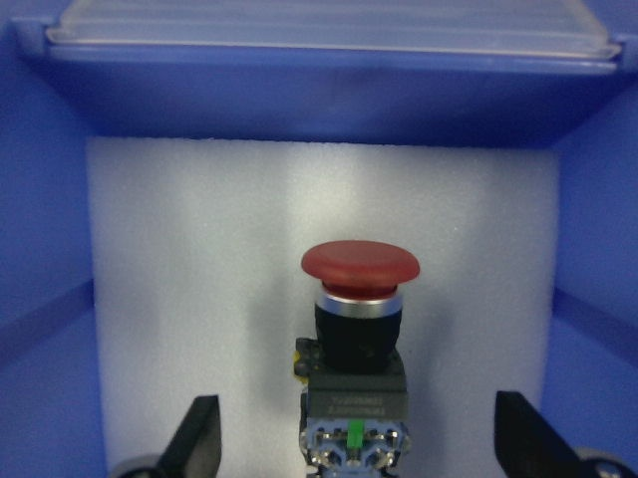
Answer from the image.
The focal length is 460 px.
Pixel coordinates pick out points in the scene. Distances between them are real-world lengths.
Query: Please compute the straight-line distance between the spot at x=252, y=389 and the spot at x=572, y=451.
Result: 0.118 m
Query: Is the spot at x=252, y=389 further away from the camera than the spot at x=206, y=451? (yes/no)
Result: yes
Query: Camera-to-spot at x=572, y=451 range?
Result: 0.112 m
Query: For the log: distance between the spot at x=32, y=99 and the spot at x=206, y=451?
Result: 0.113 m
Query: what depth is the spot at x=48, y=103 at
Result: 0.141 m
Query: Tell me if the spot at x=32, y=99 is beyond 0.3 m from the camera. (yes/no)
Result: no
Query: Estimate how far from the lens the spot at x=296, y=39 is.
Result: 0.128 m
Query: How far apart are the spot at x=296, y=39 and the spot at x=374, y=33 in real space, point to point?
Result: 0.022 m
